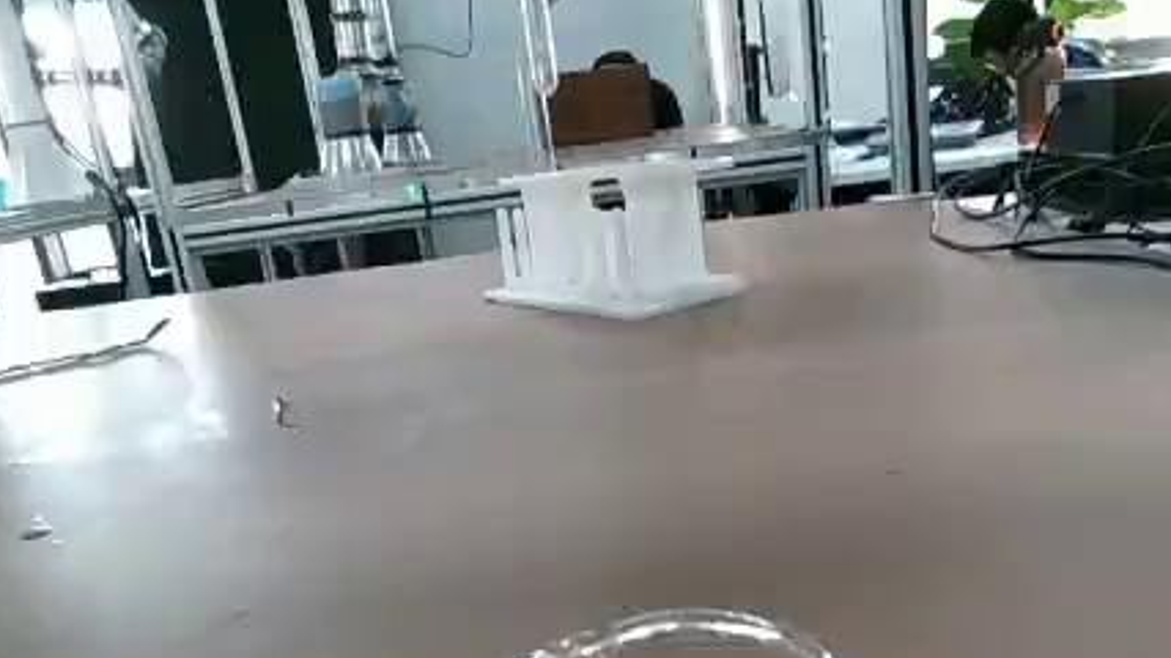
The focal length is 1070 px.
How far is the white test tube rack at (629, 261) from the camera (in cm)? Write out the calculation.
True size ≈ 10.4 cm
Edges: (600, 169), (619, 316)
Size in the image = sqrt((619 - 600)^2 + (316 - 169)^2) = 148 px
Depth = focal length * true size / size in the image = 1070 * 10.4 / 148 = 75.2 cm
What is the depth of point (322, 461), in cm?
49.9
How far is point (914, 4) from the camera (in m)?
1.19
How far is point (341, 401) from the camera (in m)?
0.62
